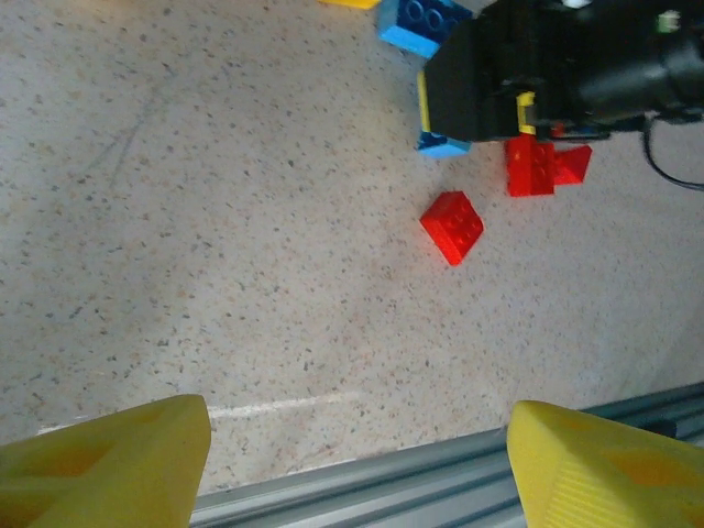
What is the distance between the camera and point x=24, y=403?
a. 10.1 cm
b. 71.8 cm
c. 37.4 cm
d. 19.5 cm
d. 19.5 cm
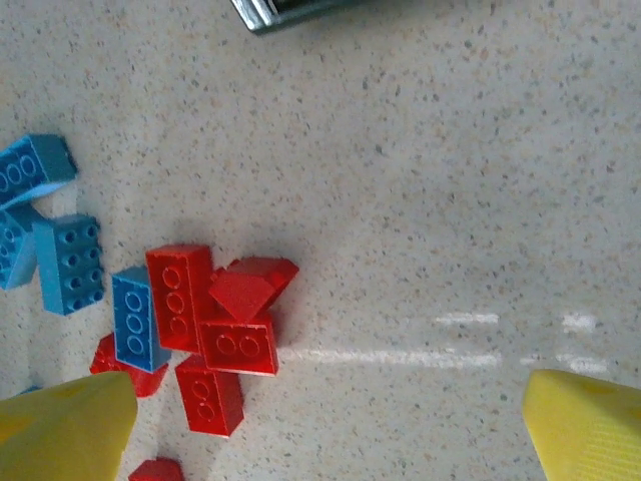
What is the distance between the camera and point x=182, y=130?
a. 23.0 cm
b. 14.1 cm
a. 23.0 cm
